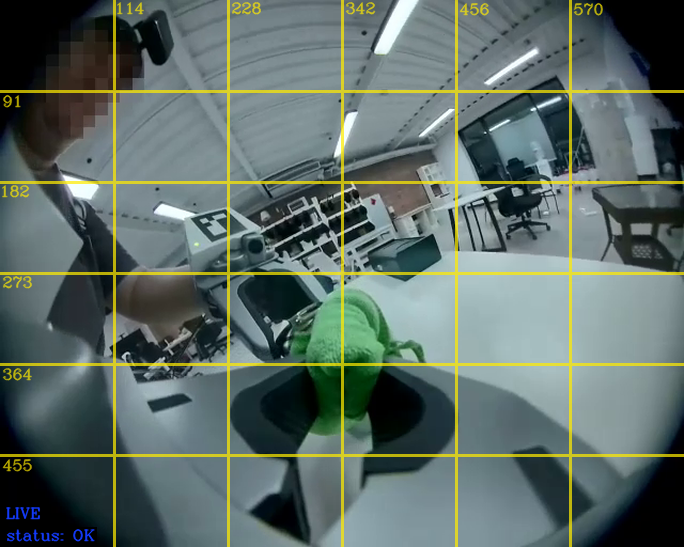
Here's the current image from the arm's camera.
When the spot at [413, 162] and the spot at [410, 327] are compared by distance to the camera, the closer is the spot at [410, 327].
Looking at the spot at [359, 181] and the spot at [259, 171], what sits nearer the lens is the spot at [259, 171].
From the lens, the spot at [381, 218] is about 3.82 meters away.
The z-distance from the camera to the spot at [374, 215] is 3.77 meters.
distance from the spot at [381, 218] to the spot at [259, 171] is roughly 2.91 meters
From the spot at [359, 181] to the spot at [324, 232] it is 1.93 meters.
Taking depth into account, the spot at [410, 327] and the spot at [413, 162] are 5.94 meters apart.
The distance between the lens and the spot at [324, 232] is 3.54 meters.
